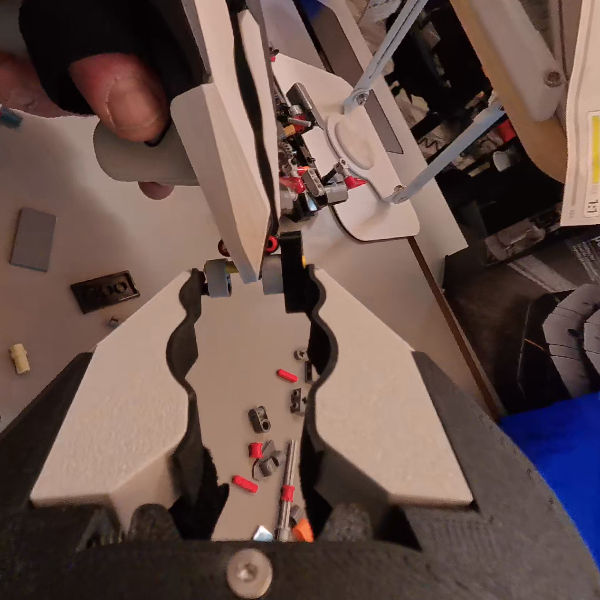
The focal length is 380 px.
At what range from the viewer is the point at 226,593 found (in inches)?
1.81

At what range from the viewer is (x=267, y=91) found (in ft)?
0.511

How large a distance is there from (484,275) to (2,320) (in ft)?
1.447

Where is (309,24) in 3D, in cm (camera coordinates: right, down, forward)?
(0.8, -36.2, 51.9)

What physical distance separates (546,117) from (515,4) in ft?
0.264

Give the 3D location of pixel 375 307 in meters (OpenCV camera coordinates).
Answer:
(0.066, 0.008, 0.364)

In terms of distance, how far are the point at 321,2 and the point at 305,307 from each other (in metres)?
0.611

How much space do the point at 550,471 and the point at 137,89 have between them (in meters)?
0.378

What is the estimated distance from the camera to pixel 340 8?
2.049 feet

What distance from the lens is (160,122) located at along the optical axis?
4.64 inches

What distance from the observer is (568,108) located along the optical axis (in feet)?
0.846

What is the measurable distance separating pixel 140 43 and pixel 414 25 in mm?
2312

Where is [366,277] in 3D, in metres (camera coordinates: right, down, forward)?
(0.059, -0.021, 0.375)

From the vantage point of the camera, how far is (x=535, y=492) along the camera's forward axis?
2.67 inches

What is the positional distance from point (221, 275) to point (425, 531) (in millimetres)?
105

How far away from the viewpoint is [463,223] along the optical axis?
123.2 cm

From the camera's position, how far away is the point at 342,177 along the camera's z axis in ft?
1.016

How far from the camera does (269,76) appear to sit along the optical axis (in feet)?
0.529
